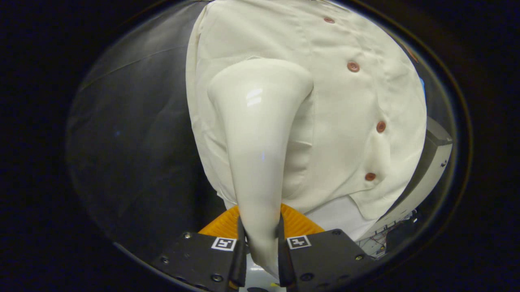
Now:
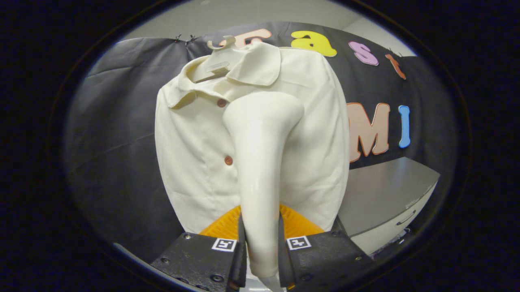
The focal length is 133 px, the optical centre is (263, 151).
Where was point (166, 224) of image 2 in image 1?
[171, 166]
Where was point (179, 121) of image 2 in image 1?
out of view
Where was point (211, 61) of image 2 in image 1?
out of view
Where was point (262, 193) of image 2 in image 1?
moved
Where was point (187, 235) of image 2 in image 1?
on the gripper
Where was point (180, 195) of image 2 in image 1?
[233, 57]
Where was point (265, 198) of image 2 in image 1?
moved
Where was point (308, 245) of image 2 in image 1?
on the gripper
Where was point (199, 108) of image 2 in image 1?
out of view
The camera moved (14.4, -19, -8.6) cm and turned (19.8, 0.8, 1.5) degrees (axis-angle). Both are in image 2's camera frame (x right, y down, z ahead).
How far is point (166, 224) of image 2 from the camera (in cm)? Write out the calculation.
In image 1: (171, 166)
Lens distortion: too large to triangulate
Depth by eye ≈ 33.6 cm
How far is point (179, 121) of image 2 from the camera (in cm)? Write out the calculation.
In image 1: out of view, so can't triangulate
Depth by eye ≈ 21.2 cm
